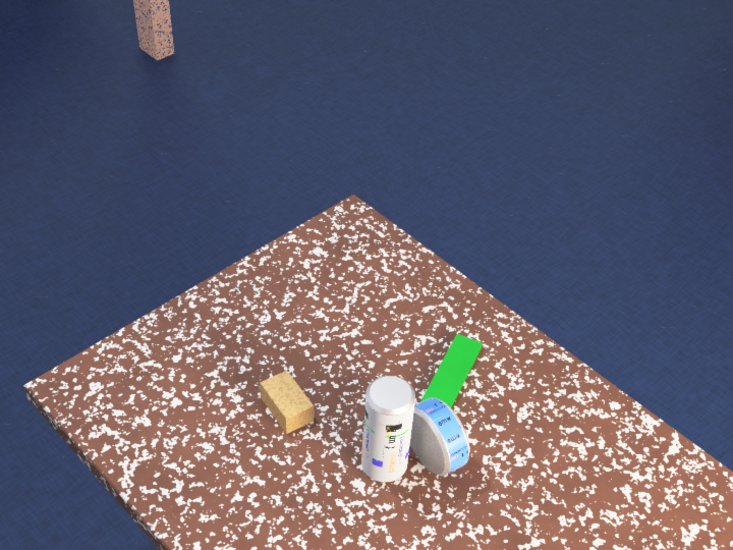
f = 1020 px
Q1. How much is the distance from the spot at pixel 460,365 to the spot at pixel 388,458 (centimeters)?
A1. 19.9 cm

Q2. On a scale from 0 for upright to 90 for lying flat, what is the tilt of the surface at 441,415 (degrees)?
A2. 88 degrees

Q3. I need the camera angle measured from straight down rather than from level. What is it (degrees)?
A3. 45 degrees

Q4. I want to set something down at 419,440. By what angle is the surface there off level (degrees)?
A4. 90 degrees

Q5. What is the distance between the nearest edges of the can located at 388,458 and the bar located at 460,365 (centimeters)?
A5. 5.9 cm

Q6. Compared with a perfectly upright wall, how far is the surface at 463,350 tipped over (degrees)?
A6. 90 degrees

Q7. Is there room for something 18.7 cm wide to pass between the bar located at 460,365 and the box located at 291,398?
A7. nope

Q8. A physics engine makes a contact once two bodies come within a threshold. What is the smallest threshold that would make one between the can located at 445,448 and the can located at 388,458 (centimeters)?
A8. 1.0 cm

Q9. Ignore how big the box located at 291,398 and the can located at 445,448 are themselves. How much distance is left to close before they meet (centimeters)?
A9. 10.9 cm

